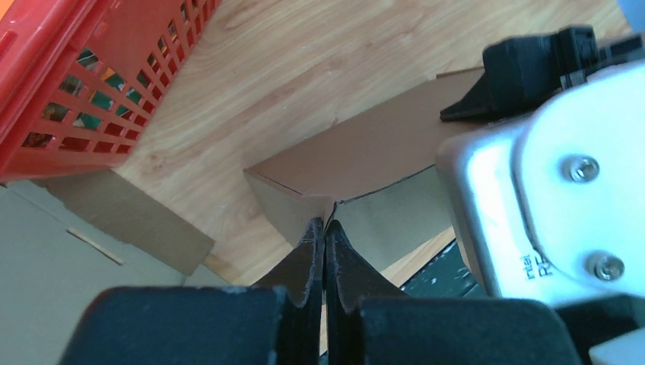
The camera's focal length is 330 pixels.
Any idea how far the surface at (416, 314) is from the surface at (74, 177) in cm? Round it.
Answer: 34 cm
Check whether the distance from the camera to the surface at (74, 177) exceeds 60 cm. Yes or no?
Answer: no
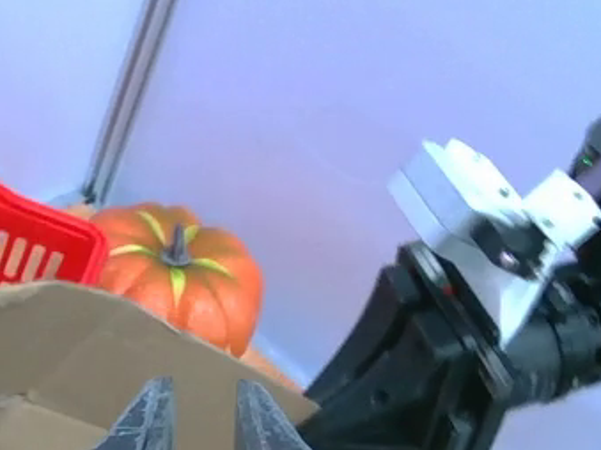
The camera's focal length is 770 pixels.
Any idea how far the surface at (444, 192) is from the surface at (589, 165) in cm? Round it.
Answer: 7 cm
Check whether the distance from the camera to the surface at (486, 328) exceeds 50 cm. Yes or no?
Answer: no
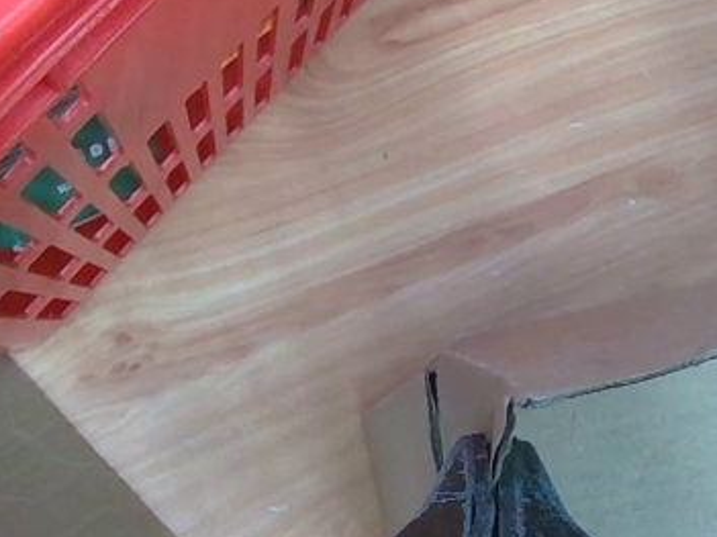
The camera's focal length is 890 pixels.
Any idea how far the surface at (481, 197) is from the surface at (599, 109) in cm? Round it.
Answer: 7 cm
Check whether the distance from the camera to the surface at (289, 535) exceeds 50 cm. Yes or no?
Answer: no
